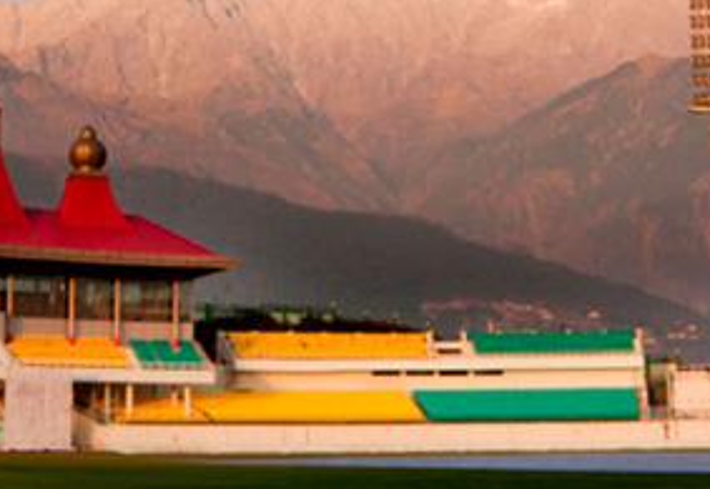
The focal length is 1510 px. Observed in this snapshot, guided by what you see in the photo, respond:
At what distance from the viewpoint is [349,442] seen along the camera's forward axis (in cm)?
7280

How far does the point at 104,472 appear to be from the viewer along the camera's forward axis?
45.9 meters

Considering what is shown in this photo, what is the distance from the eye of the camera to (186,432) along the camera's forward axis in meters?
71.9

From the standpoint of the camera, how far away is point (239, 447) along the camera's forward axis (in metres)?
72.2

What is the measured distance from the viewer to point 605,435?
250ft

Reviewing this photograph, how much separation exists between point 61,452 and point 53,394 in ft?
13.4

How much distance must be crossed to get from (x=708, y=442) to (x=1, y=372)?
34482 mm

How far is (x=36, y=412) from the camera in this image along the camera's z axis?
71684 millimetres

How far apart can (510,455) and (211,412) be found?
1648cm

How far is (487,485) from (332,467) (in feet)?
48.2

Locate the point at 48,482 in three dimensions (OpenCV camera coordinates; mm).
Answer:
(-7840, 6106, 38595)

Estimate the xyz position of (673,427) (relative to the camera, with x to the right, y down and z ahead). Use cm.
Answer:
(1550, 891, 7633)

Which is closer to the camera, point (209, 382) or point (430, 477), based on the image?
point (430, 477)

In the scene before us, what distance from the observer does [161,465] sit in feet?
177

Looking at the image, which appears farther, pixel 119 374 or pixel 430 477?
pixel 119 374

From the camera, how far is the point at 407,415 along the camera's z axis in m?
79.7

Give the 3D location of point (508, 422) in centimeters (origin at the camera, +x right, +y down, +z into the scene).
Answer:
(755, 884, 7696)

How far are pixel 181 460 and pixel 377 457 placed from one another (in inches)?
399

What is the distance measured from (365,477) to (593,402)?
41.8 metres

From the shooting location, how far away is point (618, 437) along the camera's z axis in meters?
76.3
